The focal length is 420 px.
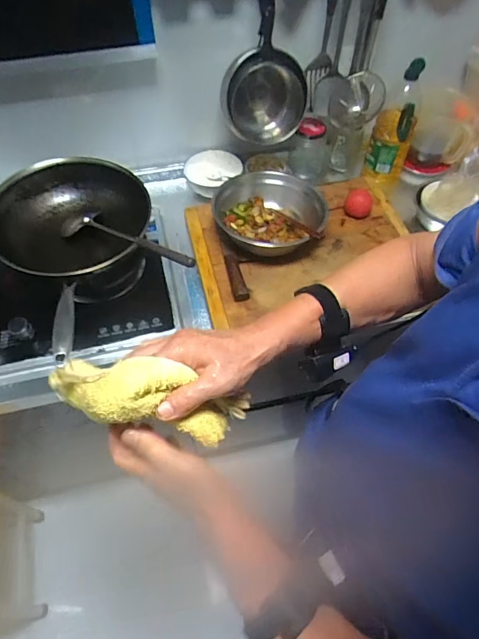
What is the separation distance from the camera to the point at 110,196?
0.94 m

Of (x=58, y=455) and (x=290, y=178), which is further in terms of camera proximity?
(x=58, y=455)

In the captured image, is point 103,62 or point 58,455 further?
point 58,455

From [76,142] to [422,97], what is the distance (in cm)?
86.8

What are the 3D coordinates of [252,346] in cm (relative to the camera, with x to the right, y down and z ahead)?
(1.3, 2.7, 42.0)

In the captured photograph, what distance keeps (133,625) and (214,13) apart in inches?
65.86

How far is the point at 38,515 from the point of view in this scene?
55.19 inches

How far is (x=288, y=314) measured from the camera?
1.471ft

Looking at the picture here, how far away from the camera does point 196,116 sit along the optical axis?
113.3 centimetres

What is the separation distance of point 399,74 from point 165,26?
50.9cm

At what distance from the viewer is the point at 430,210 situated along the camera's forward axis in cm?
96.6

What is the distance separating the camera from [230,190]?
3.135 feet

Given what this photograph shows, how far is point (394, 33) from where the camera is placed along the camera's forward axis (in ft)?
2.92

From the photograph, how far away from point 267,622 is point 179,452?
15.8 cm

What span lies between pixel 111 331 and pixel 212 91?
0.65 m

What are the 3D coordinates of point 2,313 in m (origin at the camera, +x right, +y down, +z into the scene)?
(-0.609, -0.015, 1.077)

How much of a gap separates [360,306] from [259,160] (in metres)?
0.74

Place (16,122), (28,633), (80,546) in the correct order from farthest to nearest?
1. (80,546)
2. (28,633)
3. (16,122)

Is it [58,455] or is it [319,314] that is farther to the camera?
[58,455]

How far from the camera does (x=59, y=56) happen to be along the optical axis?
2.599 feet

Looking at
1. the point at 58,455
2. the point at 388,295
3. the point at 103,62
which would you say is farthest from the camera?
the point at 58,455

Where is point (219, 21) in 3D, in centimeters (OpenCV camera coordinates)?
(-4.0, -59.0, 83.1)

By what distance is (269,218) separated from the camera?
0.96 meters
